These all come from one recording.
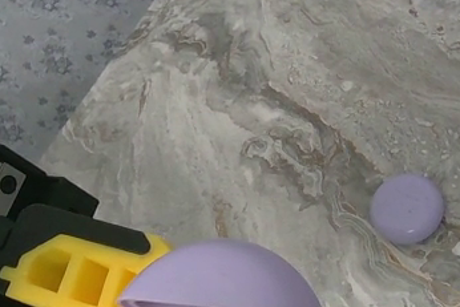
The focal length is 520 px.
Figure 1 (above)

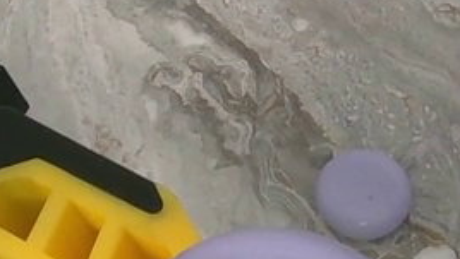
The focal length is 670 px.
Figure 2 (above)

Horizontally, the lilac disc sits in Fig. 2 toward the right.
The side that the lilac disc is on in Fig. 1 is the right.
